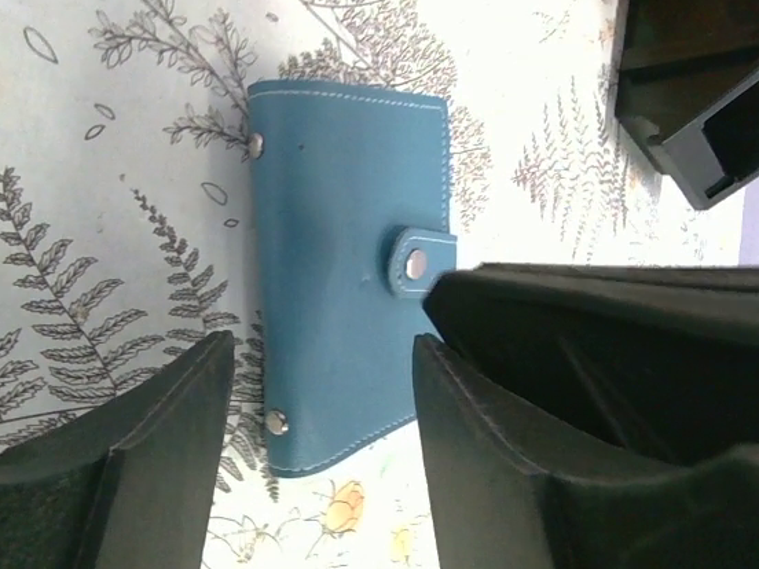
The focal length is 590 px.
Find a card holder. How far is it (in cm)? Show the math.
Pixel: (352, 143)
Opposite edges: (346, 85), (366, 444)
Apparent size = √((366 − 346)² + (444 − 85)²) = 360 px
True size ≈ 10.3 cm
Distance from the camera = focal length × true size / apparent size = 590 × 10.3 / 360 = 16.9 cm
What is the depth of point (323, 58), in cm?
17.9
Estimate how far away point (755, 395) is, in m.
0.084
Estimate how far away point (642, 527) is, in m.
0.046
